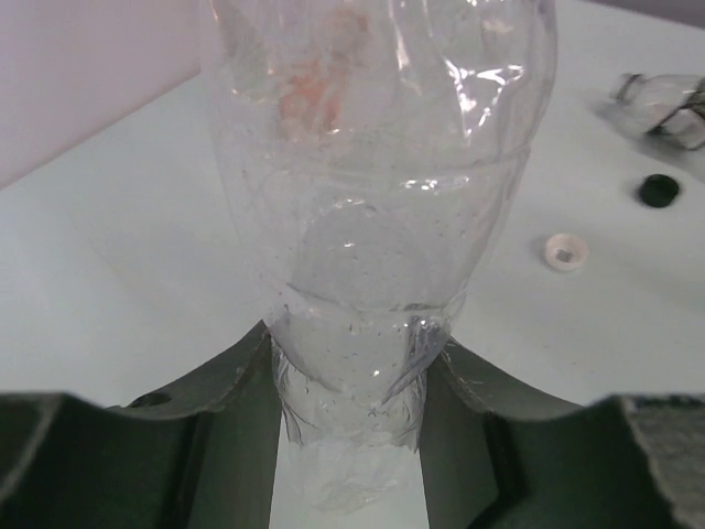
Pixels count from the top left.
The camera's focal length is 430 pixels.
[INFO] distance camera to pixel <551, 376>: 0.30 m
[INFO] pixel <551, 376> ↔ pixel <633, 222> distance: 0.17 m
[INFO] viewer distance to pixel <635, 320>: 0.32 m
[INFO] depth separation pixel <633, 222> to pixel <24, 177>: 0.15 m
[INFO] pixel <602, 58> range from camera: 0.50 m
